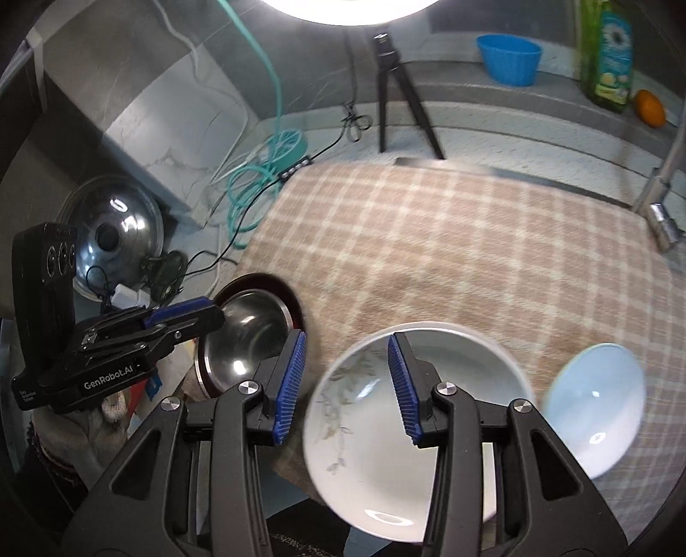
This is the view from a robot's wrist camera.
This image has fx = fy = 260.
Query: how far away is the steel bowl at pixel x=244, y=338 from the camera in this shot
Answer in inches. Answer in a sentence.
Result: The camera is separated from the steel bowl at pixel x=244, y=338 by 10.0 inches.
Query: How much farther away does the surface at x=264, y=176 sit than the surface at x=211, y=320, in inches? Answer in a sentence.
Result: Compared with the surface at x=211, y=320, the surface at x=264, y=176 is farther from the lens by 12.5 inches.
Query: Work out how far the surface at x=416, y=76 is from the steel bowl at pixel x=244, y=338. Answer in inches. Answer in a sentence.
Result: The actual distance between the surface at x=416, y=76 and the steel bowl at pixel x=244, y=338 is close to 19.4 inches.
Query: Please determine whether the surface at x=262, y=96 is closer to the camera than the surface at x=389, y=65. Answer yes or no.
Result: No.
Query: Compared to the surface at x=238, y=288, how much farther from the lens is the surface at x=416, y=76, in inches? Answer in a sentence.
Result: Taking the surface at x=238, y=288 as the reference, the surface at x=416, y=76 is farther away by 4.1 inches.
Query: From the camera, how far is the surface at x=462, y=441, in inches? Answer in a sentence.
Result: The surface at x=462, y=441 lies at roughly 2.1 inches from the camera.
